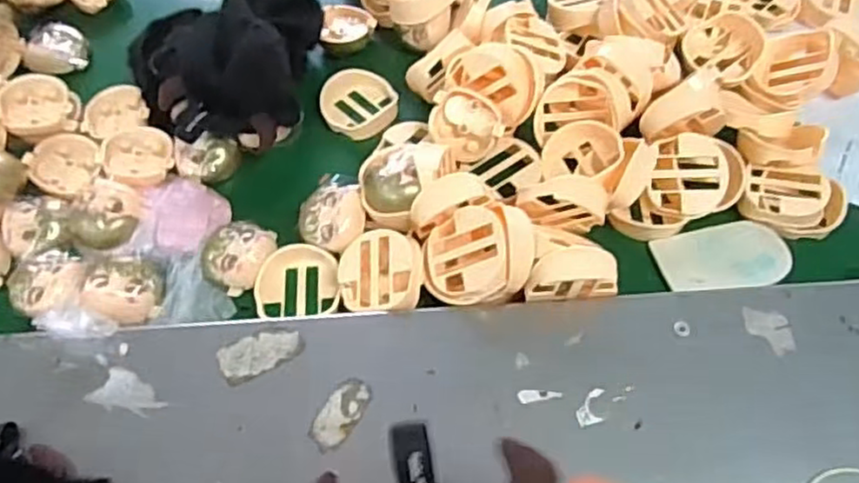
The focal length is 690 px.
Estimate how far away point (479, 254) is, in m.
0.40
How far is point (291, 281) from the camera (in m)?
0.44
